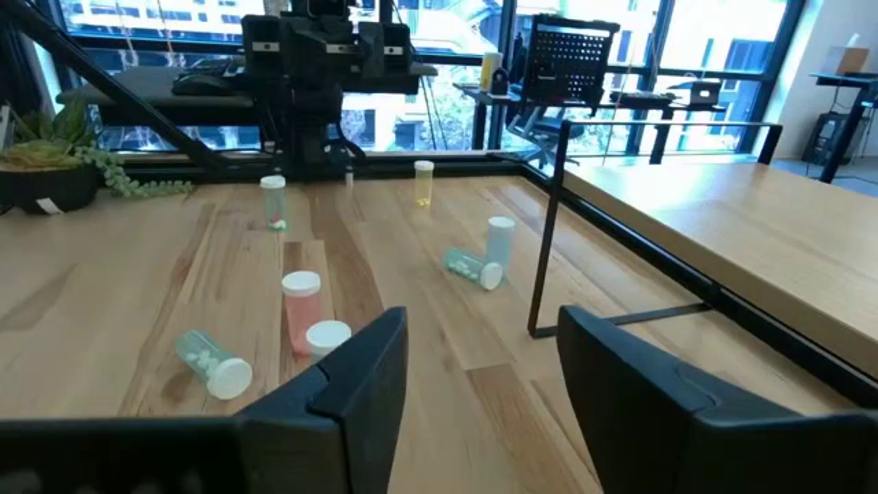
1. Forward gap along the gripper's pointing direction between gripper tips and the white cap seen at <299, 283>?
It's 7.4 in.
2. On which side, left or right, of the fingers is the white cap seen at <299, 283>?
The white cap seen at <299, 283>? left.
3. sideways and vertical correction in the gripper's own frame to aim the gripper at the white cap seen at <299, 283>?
Move the gripper 4.5 in left and 3.1 in down.
